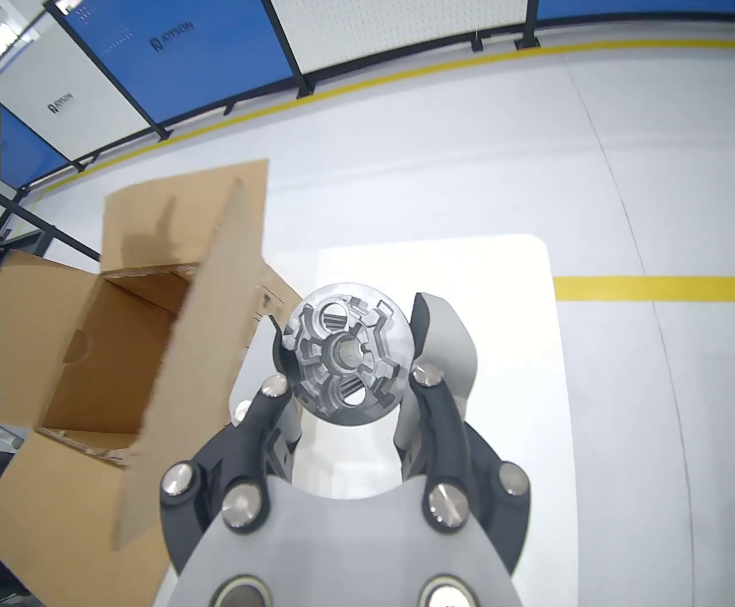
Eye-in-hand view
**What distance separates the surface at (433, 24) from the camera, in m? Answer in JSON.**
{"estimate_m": 1.57}

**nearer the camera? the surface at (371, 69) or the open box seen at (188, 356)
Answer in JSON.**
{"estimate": "open box seen at (188, 356)"}

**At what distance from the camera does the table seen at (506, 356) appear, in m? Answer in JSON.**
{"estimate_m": 0.35}

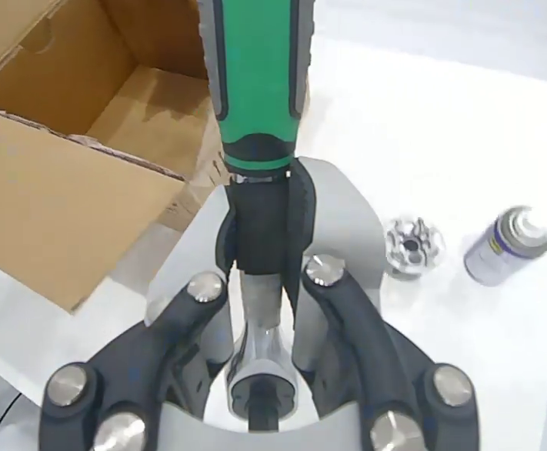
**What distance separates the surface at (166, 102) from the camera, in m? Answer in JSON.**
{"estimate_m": 0.53}

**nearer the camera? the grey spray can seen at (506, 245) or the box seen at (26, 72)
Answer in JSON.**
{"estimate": "grey spray can"}

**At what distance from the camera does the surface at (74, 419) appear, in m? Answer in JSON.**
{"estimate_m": 0.07}

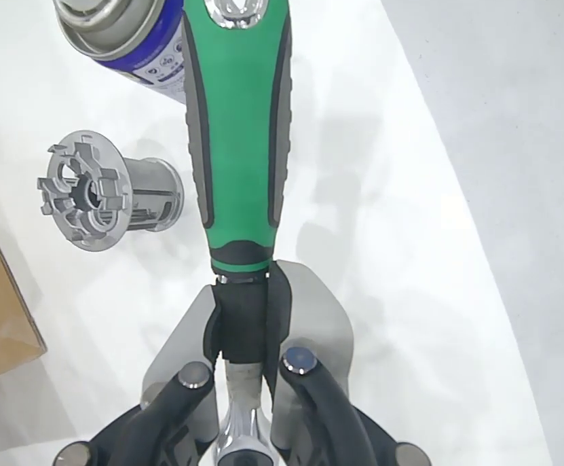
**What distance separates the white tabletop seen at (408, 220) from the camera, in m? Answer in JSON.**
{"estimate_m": 0.17}

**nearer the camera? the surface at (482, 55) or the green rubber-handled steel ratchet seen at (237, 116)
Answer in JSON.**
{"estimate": "green rubber-handled steel ratchet seen at (237, 116)"}

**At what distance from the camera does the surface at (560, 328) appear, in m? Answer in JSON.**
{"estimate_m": 0.64}

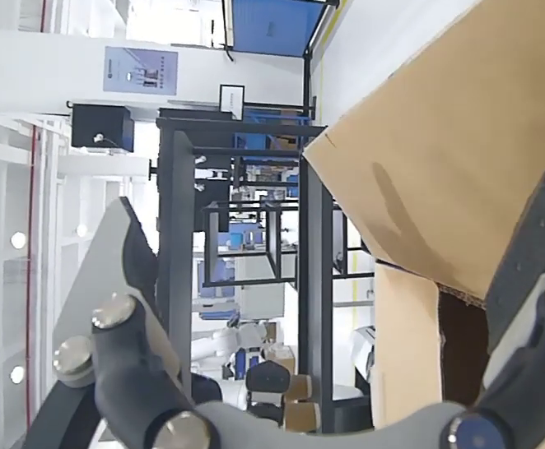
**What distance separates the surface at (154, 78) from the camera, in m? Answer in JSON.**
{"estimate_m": 3.47}

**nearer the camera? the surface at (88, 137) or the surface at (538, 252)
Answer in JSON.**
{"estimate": "surface at (538, 252)"}

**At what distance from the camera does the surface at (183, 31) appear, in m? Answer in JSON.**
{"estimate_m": 5.14}

